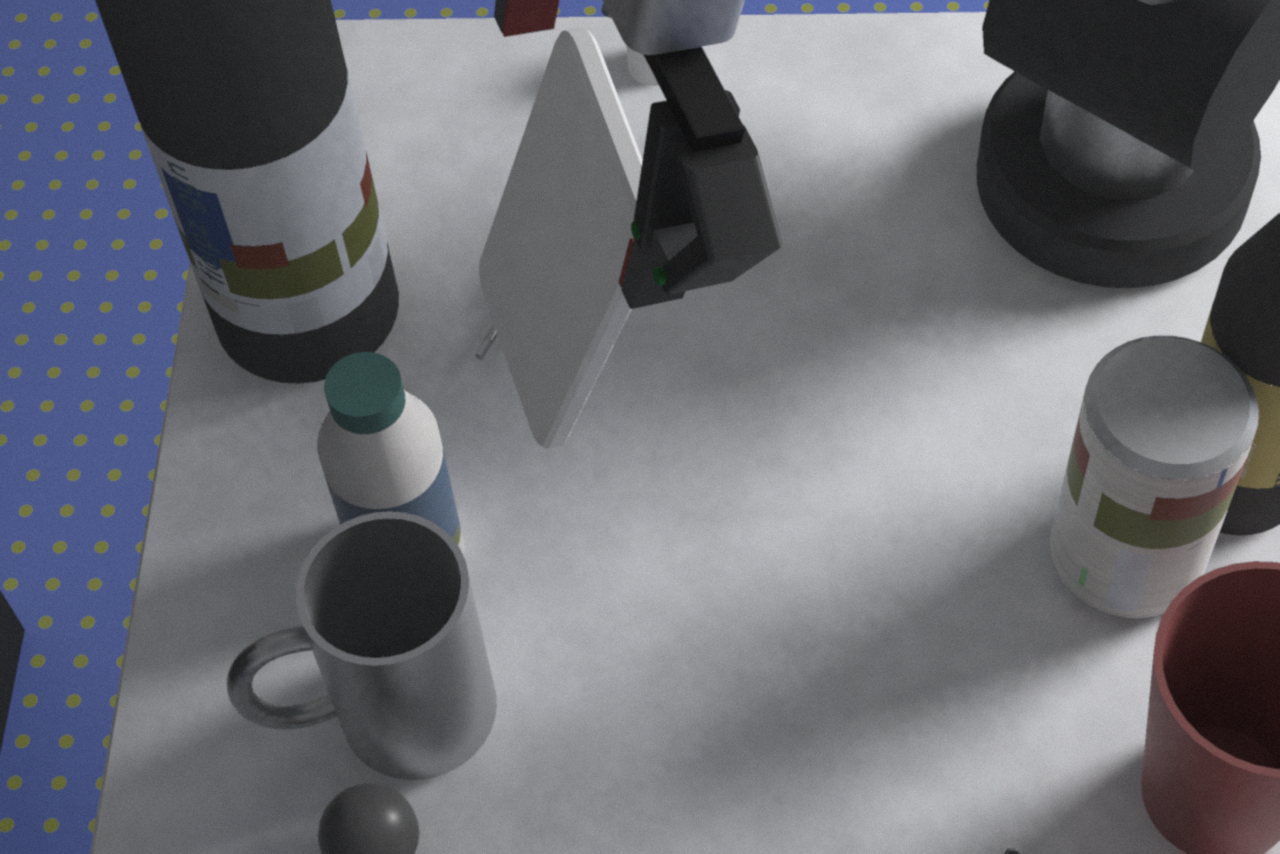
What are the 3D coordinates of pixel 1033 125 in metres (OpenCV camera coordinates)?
(0.185, -0.142, 1.015)

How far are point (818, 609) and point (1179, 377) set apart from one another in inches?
7.35

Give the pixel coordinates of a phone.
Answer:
[563,238]

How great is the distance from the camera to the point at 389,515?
2.732 feet

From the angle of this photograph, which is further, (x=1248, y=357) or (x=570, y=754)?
(x=570, y=754)

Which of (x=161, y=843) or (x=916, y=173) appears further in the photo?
(x=916, y=173)

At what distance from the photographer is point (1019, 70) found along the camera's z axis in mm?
951

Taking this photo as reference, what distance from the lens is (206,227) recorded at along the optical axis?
35.63 inches

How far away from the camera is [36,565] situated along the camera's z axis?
1777mm

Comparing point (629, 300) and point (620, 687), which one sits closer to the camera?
point (629, 300)

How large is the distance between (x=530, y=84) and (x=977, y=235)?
0.239 m

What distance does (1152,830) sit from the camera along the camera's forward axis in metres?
0.863

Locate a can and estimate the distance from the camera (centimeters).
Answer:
[1150,473], 81.5 centimeters

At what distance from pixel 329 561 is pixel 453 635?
0.207 ft

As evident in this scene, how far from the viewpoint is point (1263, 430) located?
0.863 meters

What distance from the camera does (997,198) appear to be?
1.006 meters

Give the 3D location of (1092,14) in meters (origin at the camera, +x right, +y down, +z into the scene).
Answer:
(0.190, -0.173, 0.904)

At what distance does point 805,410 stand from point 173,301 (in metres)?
1.065

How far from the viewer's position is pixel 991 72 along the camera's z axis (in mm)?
1080
